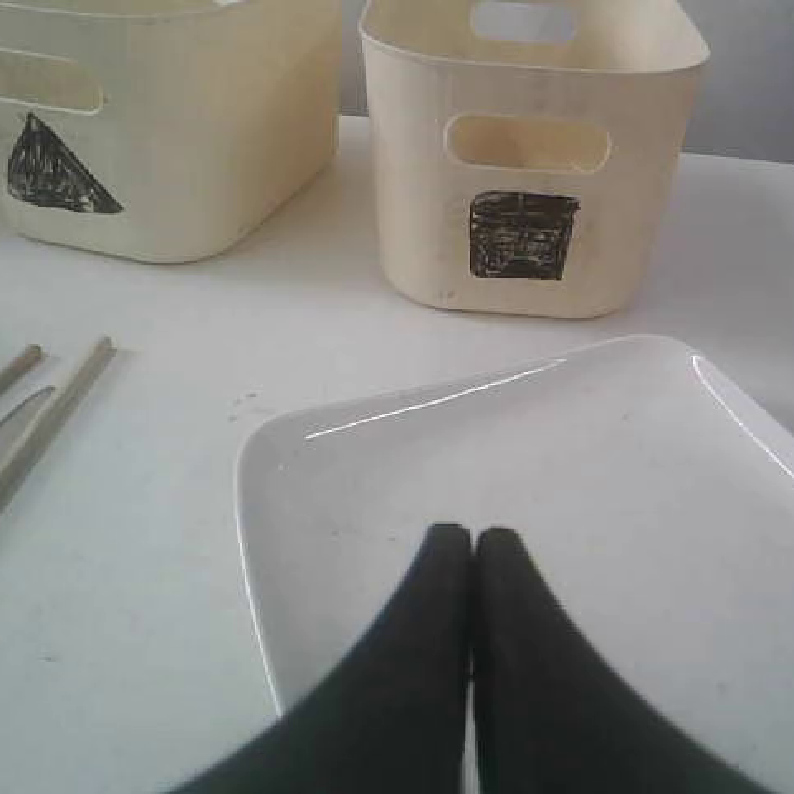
Q: wrist camera vertical offset from the tool axis to the white plate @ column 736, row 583
[centimeters] Answer in JSON. Use signs: + is down.
A: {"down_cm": 11.9}
Q: The wooden chopstick @ column 2, row 488: left or right of the hand? Answer in JSON.
A: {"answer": "left"}
Q: For alignment with the white plate, what lateral step should the arm take? [centimeters] Answer in JSON. Use signs: + is right.
A: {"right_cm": 10.5}
